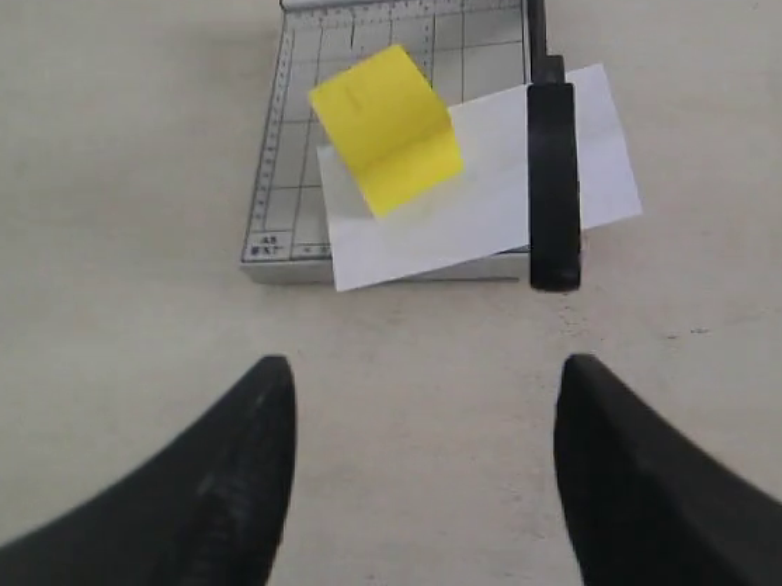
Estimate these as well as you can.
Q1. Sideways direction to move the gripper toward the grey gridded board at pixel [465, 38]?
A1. Right.

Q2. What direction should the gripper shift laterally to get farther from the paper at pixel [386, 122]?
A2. Right.

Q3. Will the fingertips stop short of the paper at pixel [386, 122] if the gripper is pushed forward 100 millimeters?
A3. Yes.

